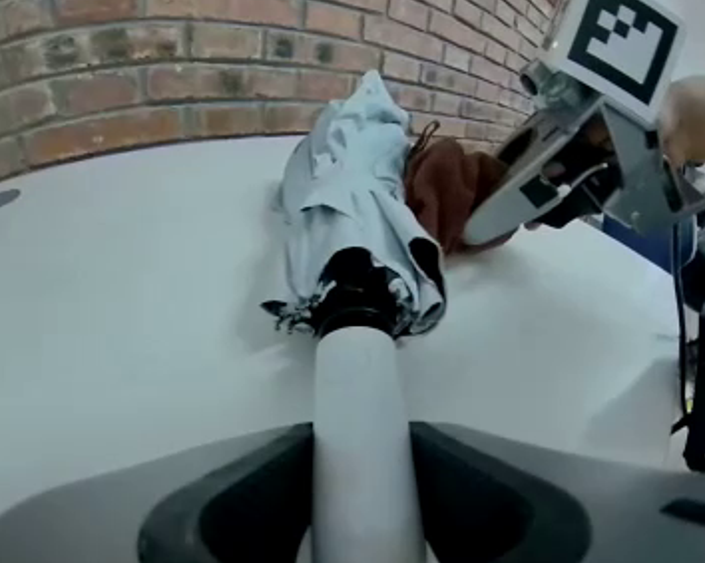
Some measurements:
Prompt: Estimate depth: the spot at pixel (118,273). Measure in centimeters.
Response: 18.1 centimeters.

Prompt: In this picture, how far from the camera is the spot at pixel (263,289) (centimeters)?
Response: 19.2 centimeters.

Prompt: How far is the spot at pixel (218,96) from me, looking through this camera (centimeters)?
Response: 40.3 centimeters.

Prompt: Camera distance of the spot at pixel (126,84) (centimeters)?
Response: 31.6 centimeters.

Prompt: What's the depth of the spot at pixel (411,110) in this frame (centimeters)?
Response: 64.2 centimeters.

